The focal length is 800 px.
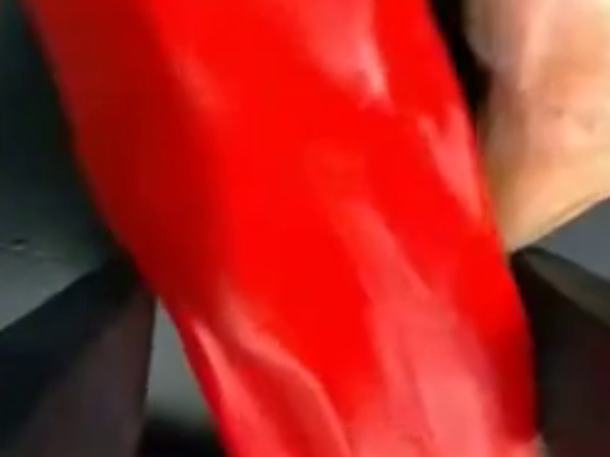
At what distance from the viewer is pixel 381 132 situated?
7.7cm

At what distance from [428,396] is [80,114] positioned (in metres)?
0.047

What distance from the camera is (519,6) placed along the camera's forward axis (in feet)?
0.256

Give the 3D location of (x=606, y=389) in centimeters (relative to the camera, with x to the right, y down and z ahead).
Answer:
(3.0, 1.6, 8.4)

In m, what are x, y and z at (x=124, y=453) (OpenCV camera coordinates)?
(-0.021, 0.025, 0.093)

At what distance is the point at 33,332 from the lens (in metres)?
0.080

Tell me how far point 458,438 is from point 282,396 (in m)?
0.020

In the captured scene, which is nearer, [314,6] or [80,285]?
[314,6]

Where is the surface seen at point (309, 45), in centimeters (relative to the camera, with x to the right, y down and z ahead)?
(0.0, -1.7, 7.2)

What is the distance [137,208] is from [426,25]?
0.034 m

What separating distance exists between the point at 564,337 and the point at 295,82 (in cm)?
4.3

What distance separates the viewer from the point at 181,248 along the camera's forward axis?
0.080 meters

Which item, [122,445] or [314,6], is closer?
[314,6]

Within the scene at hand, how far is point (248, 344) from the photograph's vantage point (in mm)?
82

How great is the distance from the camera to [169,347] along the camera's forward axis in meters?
0.116

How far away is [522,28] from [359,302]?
0.104ft

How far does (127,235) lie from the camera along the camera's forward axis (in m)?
0.084

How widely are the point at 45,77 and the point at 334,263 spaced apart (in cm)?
4.4

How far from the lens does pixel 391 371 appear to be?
0.281ft

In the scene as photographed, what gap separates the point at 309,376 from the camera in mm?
84
